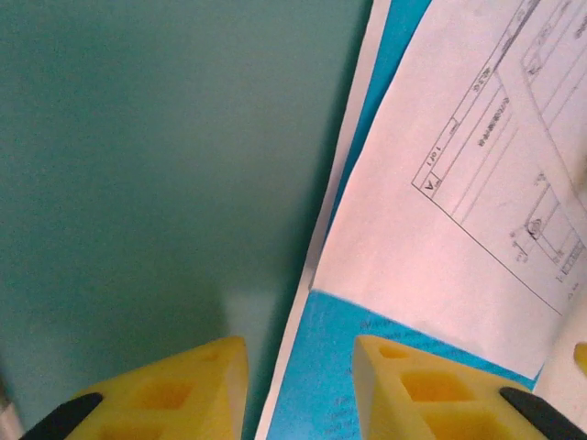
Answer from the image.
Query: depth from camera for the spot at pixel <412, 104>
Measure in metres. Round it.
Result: 0.10
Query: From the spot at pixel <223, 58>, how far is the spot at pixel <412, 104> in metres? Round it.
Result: 0.06
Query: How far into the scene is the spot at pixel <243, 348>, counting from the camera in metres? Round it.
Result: 0.09
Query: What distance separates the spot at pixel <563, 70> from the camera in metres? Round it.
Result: 0.13
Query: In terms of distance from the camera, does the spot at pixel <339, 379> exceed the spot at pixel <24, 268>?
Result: yes
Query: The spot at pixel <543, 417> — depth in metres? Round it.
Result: 0.06
